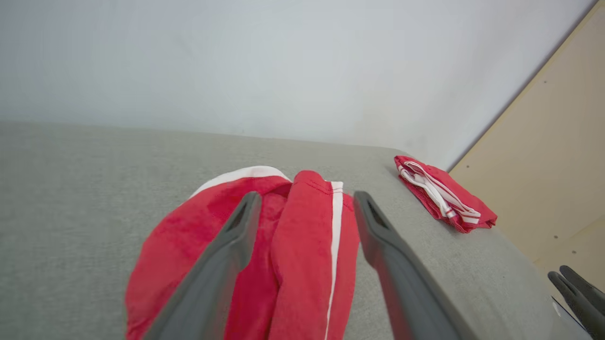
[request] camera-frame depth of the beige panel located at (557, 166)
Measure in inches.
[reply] 39.7 in
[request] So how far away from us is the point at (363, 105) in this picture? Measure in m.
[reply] 0.750 m
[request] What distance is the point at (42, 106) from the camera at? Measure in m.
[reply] 0.403 m
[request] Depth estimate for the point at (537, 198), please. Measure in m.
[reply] 1.078 m
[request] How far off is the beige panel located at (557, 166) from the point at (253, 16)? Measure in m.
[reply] 1.413 m
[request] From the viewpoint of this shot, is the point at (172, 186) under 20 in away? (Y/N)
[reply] Y
